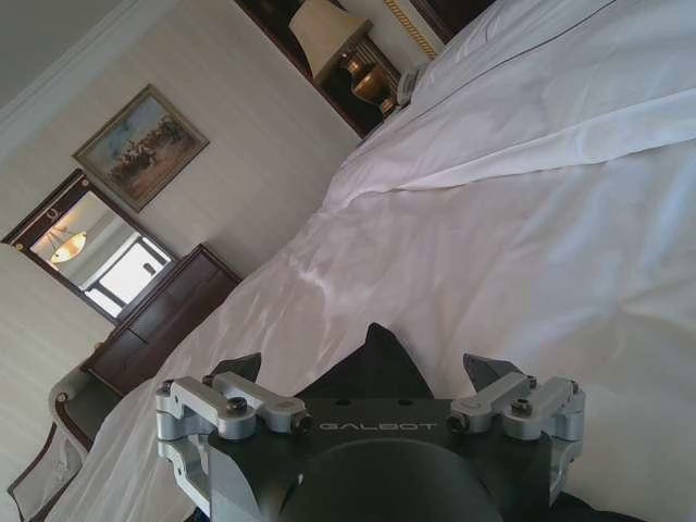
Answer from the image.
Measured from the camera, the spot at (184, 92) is 128.8 in away.
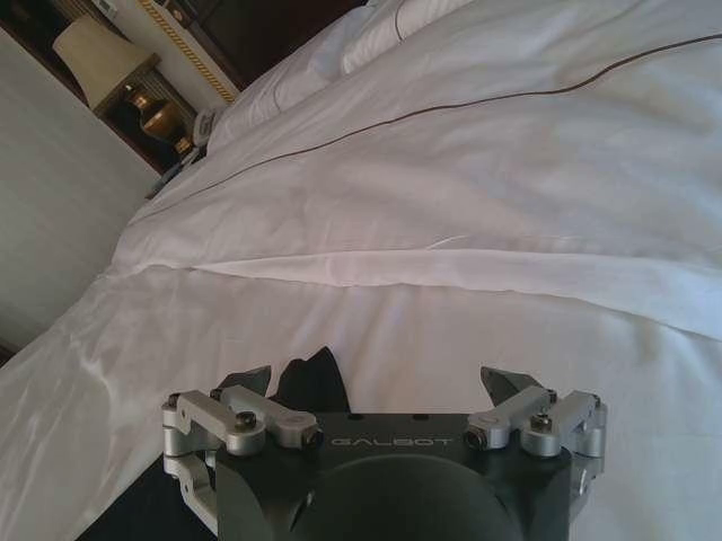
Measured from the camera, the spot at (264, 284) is 21.3 in away.
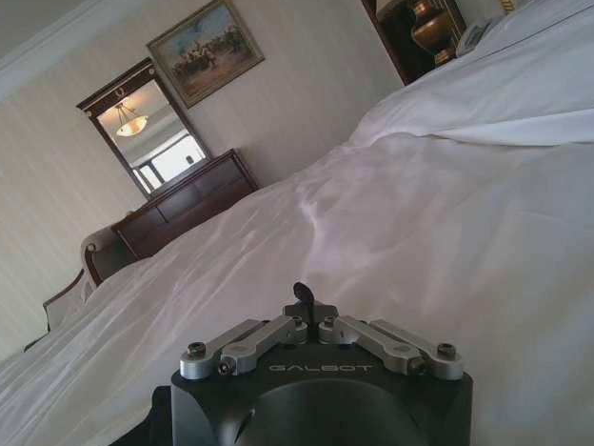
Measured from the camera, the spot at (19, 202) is 126.7 in away.
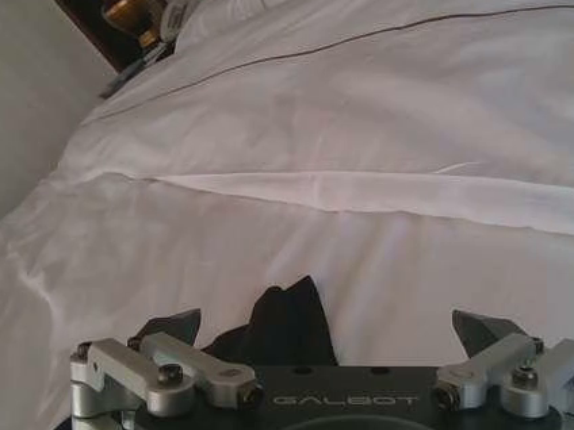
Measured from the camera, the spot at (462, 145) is 13.6 in away.
